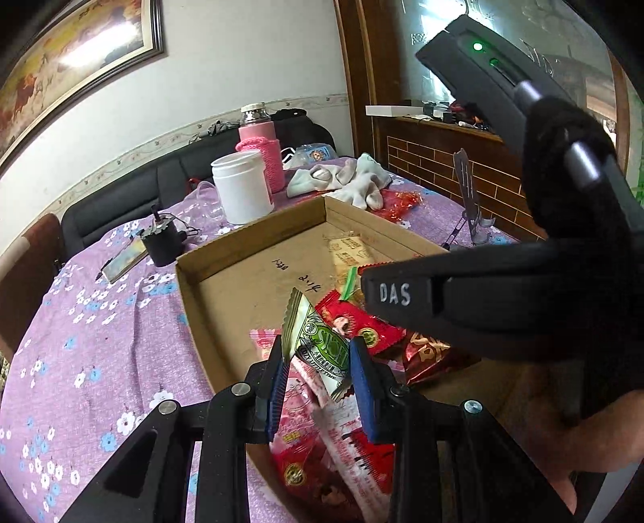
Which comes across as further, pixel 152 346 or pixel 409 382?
pixel 152 346

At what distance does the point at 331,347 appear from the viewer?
0.359 ft

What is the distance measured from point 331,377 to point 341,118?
1.86 m

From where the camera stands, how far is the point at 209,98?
1.13m

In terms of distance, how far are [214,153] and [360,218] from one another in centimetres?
126.3

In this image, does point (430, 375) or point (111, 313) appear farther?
point (111, 313)

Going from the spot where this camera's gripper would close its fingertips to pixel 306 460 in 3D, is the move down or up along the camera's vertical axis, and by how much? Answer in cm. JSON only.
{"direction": "down", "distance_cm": 5.5}

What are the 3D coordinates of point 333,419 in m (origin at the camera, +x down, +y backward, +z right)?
(0.073, -0.112, 0.008)

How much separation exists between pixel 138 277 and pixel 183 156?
46.04 inches

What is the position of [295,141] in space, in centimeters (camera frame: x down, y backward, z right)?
(-80.8, -131.1, -13.7)

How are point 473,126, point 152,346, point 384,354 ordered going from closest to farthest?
point 384,354 → point 152,346 → point 473,126

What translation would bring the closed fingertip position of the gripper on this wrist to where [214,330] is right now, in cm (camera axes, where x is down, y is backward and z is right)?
(1.4, -7.9, -9.5)

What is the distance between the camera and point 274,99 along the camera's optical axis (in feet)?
4.24

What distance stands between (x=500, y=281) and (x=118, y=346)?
1.037 ft

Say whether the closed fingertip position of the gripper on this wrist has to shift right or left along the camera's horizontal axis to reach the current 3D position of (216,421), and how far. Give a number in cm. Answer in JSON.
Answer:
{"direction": "left", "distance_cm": 3.0}

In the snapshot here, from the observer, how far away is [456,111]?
716 millimetres

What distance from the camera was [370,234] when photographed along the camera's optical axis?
27.4 centimetres

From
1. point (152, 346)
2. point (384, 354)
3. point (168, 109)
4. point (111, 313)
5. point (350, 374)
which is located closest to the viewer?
point (350, 374)

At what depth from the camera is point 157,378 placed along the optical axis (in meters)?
0.17

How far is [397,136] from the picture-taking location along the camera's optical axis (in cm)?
103.5

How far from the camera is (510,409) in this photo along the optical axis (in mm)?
116

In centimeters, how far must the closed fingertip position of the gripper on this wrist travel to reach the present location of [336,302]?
5.5

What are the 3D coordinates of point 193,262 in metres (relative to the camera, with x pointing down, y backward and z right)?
(-0.017, -0.252, -0.139)

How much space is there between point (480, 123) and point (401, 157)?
47.2cm

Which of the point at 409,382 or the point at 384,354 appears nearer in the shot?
the point at 409,382

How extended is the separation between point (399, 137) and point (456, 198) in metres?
0.44

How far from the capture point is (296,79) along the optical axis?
125.7 cm
